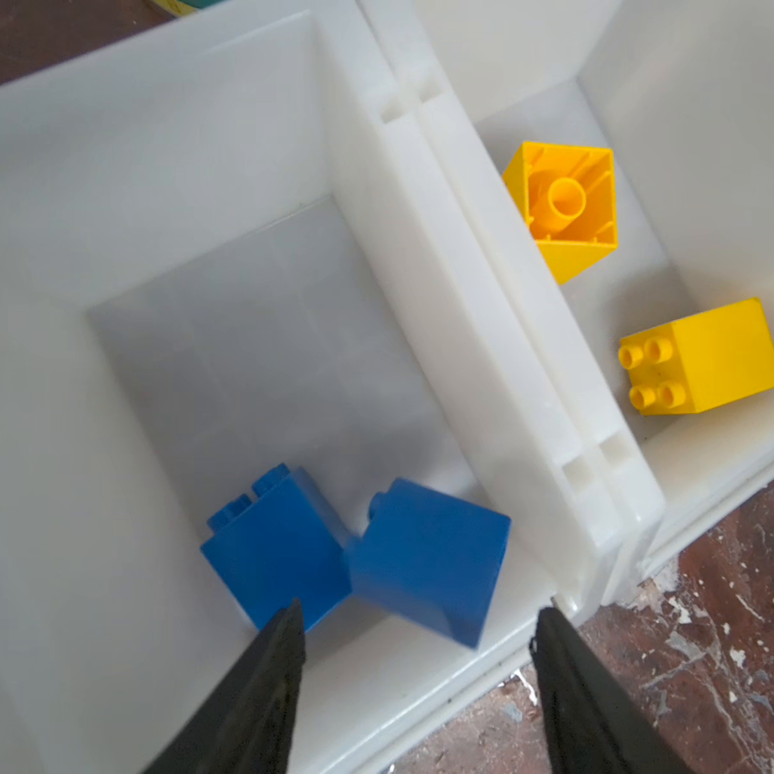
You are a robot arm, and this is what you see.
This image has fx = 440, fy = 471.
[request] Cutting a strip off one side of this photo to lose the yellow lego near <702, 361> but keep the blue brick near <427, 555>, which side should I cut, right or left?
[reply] right
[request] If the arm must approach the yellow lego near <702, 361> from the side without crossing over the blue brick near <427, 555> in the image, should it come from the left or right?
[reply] right
